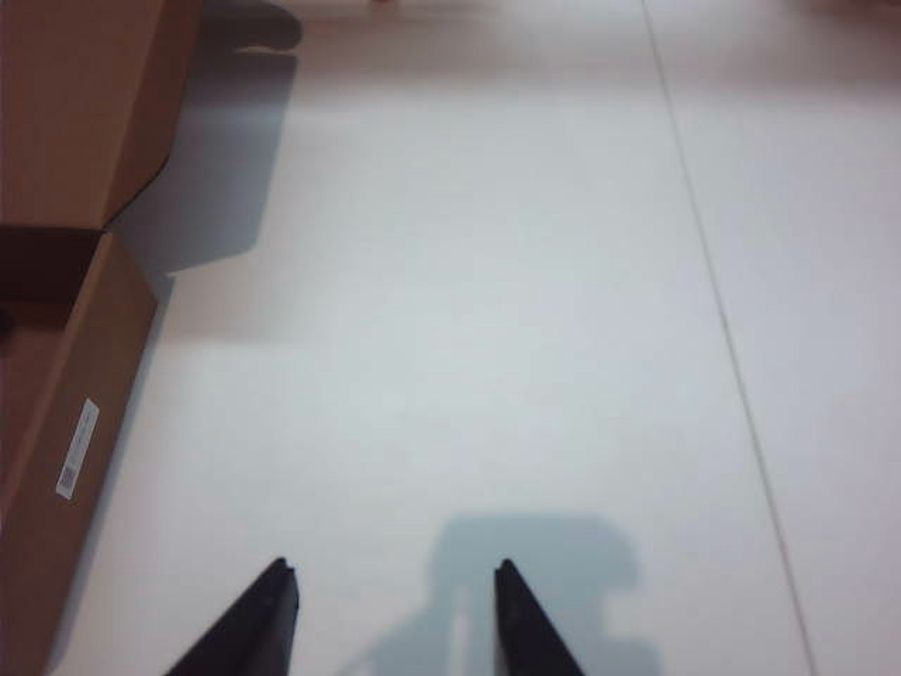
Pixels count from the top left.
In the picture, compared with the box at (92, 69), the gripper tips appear lower.
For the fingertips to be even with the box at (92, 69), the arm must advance 30.1 cm.
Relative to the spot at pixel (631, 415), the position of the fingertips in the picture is lower.
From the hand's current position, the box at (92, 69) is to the left.
